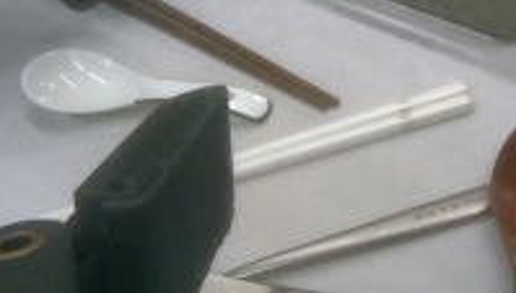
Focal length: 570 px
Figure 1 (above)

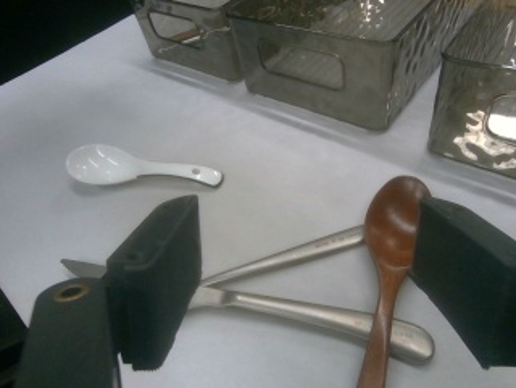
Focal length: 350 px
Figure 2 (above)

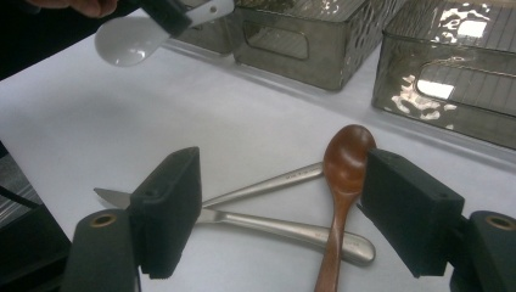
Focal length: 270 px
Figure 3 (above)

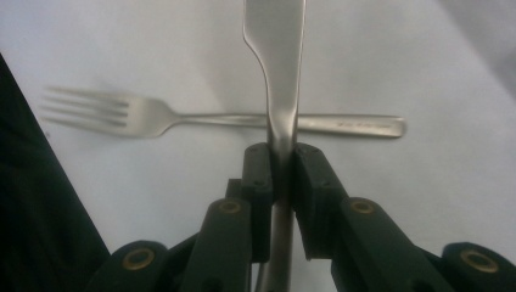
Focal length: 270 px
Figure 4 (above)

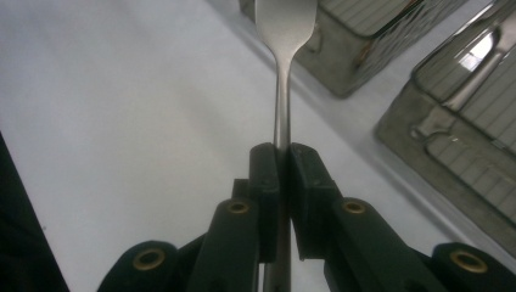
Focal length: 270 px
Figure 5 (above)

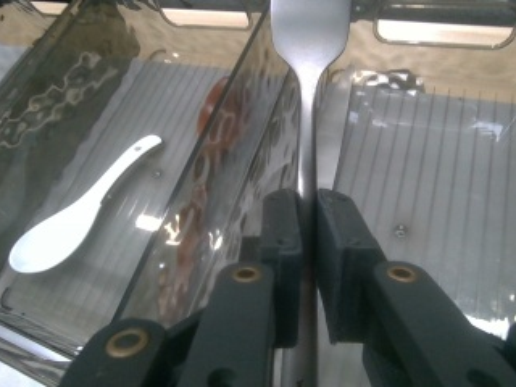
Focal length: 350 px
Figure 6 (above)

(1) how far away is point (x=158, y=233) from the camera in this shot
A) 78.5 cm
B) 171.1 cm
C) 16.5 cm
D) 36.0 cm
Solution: C)
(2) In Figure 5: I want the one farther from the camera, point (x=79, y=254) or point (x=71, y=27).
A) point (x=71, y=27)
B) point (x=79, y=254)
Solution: A)
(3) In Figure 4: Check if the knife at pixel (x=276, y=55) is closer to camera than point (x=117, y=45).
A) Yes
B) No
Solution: A)
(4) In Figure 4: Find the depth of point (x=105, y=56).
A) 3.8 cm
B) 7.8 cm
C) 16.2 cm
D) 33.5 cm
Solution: C)
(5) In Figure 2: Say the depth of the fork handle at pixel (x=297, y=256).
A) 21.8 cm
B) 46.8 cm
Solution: A)
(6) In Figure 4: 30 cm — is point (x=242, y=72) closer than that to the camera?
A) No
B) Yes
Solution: B)
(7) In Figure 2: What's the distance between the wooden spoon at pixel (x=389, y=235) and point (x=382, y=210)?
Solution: 1.6 cm
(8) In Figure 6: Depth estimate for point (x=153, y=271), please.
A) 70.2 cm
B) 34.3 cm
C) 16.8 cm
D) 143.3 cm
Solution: C)
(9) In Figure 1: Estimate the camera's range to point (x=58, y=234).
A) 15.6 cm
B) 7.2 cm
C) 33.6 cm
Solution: B)
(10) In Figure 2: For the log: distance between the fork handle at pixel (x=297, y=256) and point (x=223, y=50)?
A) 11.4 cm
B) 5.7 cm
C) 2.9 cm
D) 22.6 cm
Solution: D)
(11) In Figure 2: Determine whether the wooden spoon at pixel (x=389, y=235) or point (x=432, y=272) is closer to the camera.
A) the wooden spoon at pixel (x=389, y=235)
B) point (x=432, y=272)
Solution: B)
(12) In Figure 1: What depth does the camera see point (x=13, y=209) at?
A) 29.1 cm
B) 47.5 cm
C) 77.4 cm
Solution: A)
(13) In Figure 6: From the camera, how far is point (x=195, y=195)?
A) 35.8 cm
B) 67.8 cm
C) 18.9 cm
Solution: C)
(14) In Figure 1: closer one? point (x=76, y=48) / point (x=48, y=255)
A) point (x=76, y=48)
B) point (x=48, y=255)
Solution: B)
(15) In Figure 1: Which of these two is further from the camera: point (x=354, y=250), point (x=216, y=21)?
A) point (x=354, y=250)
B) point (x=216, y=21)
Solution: B)
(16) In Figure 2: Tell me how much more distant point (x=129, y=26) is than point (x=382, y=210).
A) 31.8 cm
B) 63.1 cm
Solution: A)
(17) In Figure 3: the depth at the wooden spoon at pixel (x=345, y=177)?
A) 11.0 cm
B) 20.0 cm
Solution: B)
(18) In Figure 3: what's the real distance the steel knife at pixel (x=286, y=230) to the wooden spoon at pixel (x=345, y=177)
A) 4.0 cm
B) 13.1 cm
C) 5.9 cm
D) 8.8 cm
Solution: C)
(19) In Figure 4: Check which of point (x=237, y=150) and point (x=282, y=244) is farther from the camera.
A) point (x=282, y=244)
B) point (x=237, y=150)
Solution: B)
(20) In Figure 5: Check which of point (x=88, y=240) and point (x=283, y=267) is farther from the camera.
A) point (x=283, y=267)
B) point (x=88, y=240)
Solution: B)
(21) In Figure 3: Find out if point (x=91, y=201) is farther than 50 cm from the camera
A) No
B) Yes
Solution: A)
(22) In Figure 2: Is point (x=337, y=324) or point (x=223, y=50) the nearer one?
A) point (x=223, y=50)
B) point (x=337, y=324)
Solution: B)
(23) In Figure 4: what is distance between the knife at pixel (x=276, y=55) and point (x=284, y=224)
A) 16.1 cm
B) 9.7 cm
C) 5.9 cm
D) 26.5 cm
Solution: C)
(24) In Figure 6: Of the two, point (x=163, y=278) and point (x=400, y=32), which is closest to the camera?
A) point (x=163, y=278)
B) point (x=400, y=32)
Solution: A)
